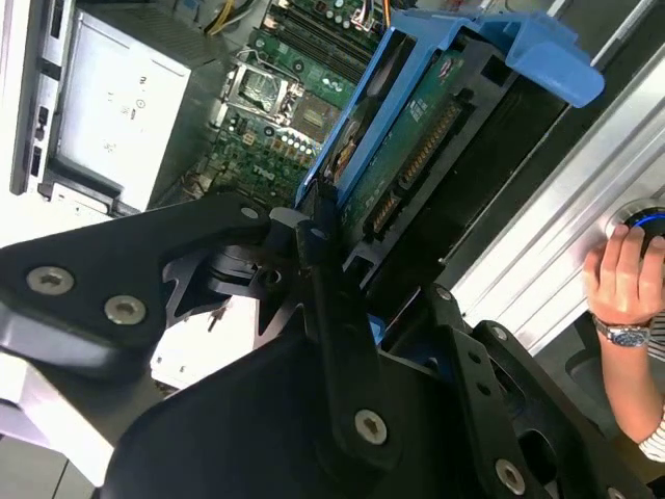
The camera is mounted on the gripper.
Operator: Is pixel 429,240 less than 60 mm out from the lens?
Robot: no
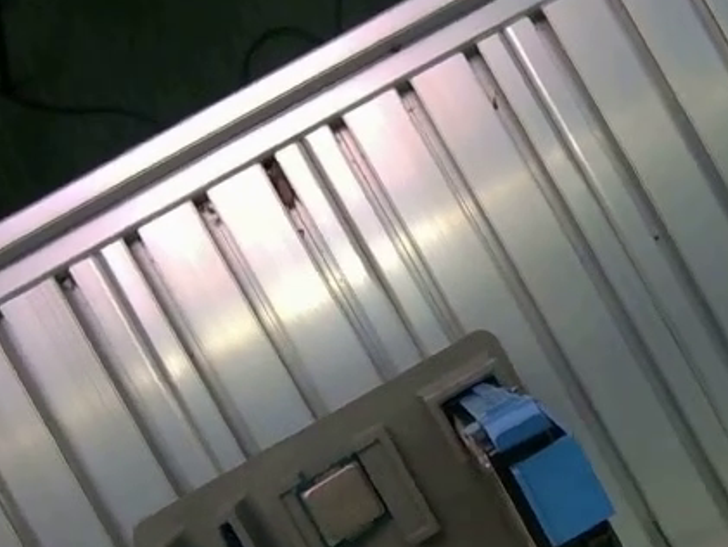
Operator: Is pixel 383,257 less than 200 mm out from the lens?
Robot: no
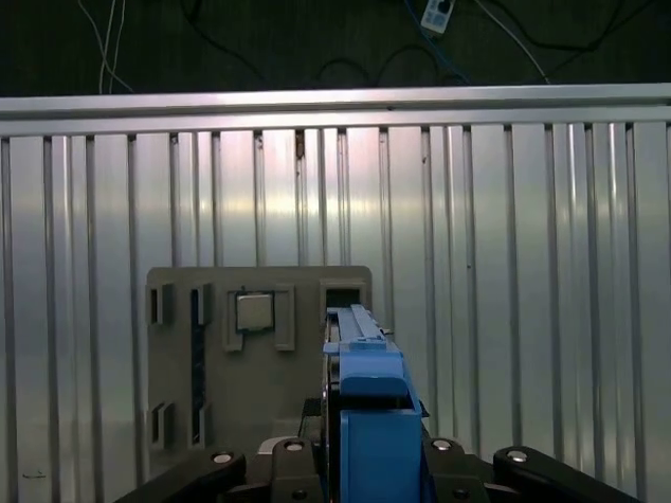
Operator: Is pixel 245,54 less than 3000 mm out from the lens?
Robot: yes
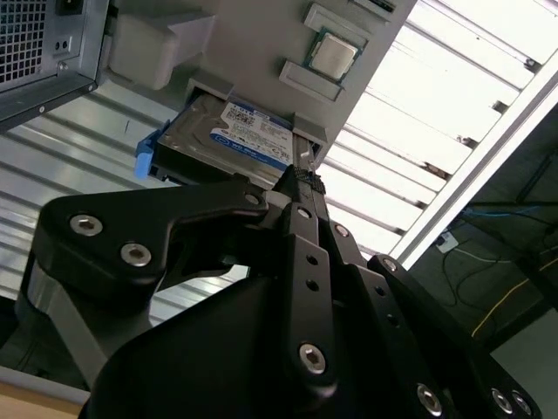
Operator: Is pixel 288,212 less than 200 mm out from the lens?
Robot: yes
